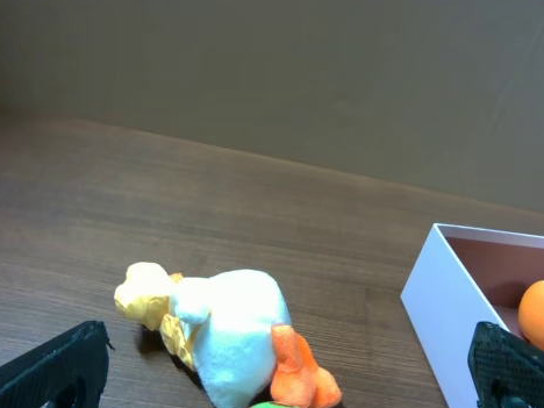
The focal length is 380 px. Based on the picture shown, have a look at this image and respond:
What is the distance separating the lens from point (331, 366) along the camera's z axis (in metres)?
0.296

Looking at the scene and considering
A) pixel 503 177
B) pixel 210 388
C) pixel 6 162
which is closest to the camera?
pixel 210 388

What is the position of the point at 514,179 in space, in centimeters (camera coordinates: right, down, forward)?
(39.9, -4.0, 59.7)

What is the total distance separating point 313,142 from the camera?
61.1 cm

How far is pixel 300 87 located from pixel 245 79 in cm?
8.4

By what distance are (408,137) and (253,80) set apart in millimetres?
257

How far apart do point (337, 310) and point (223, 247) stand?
0.451 ft

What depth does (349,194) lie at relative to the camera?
559mm

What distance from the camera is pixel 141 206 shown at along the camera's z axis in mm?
449

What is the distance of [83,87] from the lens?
61.9 cm

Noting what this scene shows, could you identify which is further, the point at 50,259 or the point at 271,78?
the point at 271,78

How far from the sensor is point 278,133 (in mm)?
612

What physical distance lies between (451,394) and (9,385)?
29.9 centimetres

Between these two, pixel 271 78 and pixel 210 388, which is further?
pixel 271 78

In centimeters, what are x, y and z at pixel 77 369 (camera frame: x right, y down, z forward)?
(-4.3, 3.6, 8.4)

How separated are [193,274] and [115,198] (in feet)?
0.530

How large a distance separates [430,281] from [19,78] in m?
0.681

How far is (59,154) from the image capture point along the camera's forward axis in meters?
0.527

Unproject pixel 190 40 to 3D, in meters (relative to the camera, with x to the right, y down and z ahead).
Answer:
(-0.120, -0.241, 0.562)

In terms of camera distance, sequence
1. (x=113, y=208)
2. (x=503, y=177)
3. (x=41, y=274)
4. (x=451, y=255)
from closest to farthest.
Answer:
(x=451, y=255) < (x=41, y=274) < (x=113, y=208) < (x=503, y=177)

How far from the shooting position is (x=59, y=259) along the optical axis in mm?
354

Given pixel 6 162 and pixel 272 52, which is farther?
pixel 272 52

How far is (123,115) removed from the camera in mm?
632
